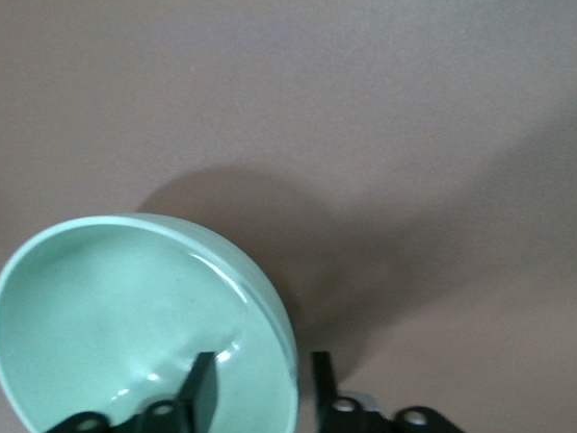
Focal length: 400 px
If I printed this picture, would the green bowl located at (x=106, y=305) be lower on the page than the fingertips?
No.
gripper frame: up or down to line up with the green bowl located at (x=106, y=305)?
Up.
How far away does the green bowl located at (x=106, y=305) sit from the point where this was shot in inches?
7.2in.
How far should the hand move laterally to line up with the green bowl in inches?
2.9in to the left.
